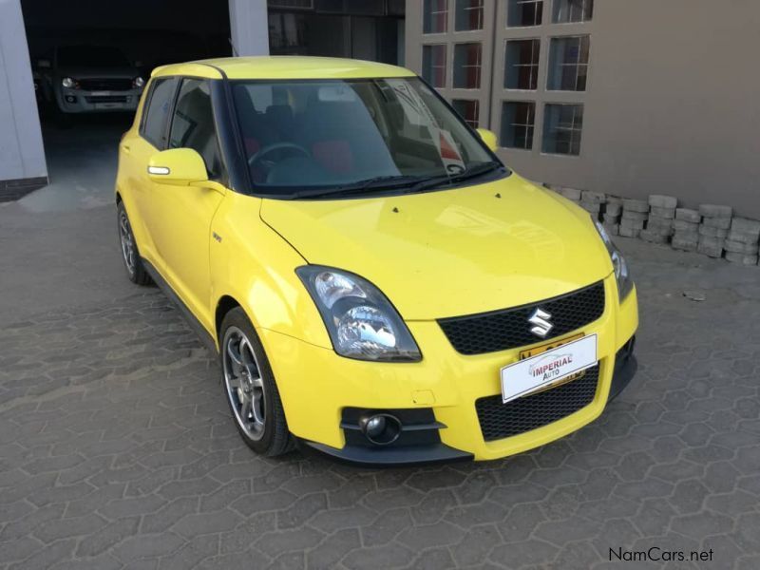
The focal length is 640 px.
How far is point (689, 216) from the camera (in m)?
5.930
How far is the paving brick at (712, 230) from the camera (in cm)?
581.2
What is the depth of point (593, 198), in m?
6.732
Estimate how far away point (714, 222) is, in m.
5.760
